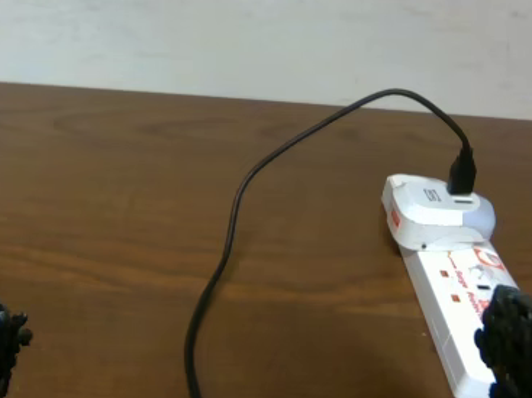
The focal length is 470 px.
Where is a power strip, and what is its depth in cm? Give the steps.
Position in the image: (439, 223)
Edge pixels: (419, 301), (505, 268)
Size in pixels = sqrt((505 - 419)^2 + (301 - 268)^2) = 92 px
Real size ≈ 6.4 cm
Depth = focal length * real size / size in pixels = 470 * 6.4 / 92 = 32.7 cm
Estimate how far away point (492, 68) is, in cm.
57.5
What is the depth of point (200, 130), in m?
0.532
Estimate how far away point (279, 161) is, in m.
0.482
